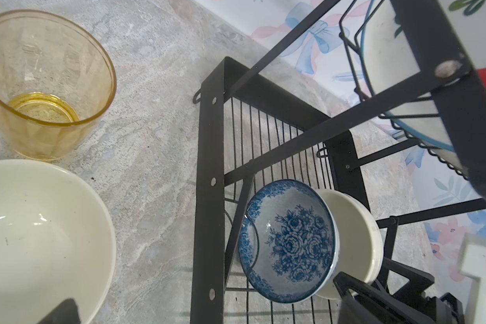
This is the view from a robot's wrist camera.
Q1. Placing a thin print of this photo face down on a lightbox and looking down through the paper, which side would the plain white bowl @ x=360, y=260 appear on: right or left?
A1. left

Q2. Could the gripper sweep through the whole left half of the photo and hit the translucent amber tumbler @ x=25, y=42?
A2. yes

